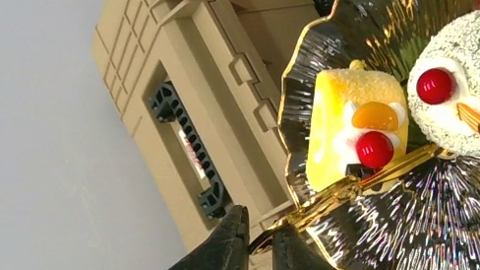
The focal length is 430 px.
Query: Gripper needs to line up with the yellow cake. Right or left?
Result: right
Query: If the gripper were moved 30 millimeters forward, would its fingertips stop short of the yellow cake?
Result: yes
